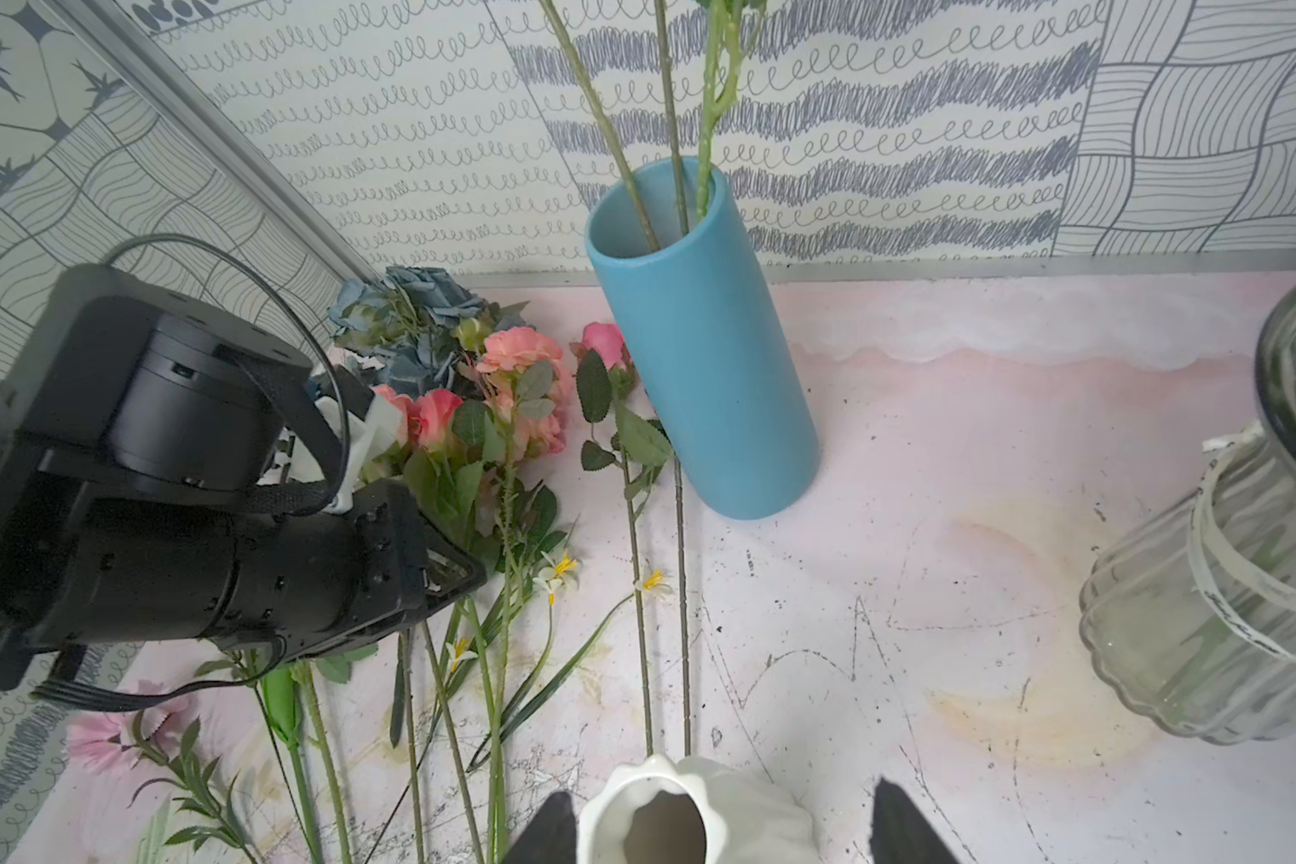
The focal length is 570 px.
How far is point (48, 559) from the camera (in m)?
0.19
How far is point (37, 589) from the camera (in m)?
0.19
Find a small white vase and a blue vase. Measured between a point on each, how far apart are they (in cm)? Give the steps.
Small white vase: at (669, 863), depth ~ 18.9 cm
Blue vase: at (692, 306), depth ~ 26.5 cm
Offset across the image ~ 19.5 cm
Depth offset = 26.5 - 18.9 = 7.6 cm
Distance = sqrt(offset across the image**2 + depth offset**2) = sqrt(19.5**2 + 7.6**2) = 20.9 cm
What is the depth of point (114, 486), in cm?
19.1
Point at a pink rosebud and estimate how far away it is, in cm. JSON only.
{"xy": [436, 406], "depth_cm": 46.6}
